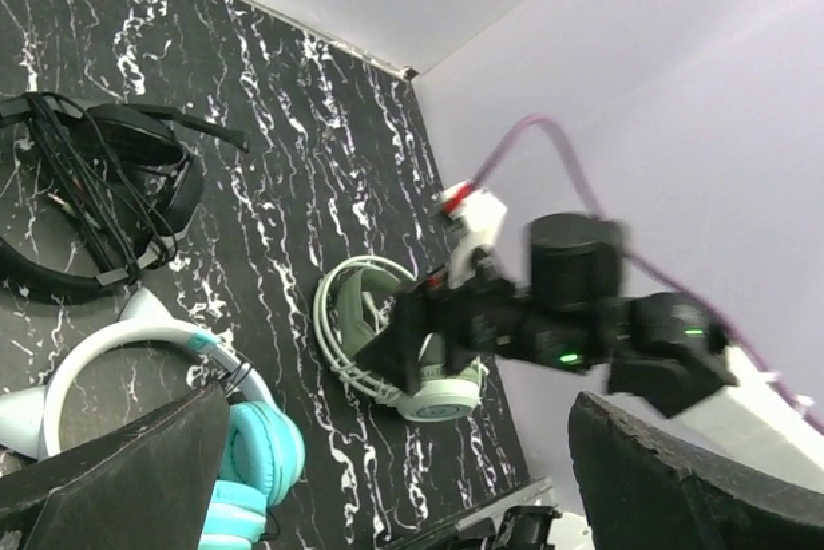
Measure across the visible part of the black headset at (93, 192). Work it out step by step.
Physical span ≈ 16.0 cm
Edge pixels: (81, 299), (104, 104)
Apparent span = √((104 - 81)² + (299 - 104)²) = 196 px
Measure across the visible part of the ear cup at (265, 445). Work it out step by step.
Physical span ≈ 6.8 cm
Edge pixels: (258, 489), (272, 406)
Apparent span = √((272 - 258)² + (489 - 406)²) = 84 px
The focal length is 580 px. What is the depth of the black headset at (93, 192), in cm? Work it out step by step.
Depth = focal length × physical span / apparent span = 580 × 16.0 / 196 = 47.3 cm
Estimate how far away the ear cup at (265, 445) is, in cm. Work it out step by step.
Depth = focal length × physical span / apparent span = 580 × 6.8 / 84 = 47.0 cm
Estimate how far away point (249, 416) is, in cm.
47.1
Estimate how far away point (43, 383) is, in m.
0.423
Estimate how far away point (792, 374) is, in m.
0.698
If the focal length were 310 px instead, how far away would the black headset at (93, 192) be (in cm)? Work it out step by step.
Depth = focal length × physical span / apparent span = 310 × 16.0 / 196 = 25.3 cm
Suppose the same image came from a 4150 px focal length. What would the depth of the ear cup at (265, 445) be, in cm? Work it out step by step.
Depth = focal length × physical span / apparent span = 4150 × 6.8 / 84 = 336.0 cm
